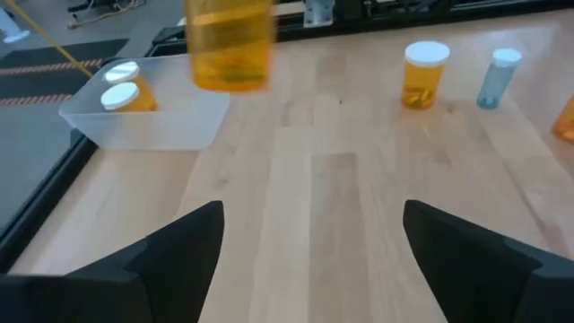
how much further forward from the jaw tips to the round white cap at pixel (x=124, y=71)
I need it in inches. Answer: 12.1
how much further forward from the jaw tips to the small pale bottle at pixel (x=507, y=56)
I need it in inches. Answer: 8.5
Does aligning the hand with the small pale bottle at pixel (x=507, y=56) involve moving right? Answer: yes
To center the round white cap at pixel (x=124, y=71) on the gripper's axis, what sideways and vertical motion is required, in inches? Use signs: + is right and down. Answer: [-9.1, -1.6]
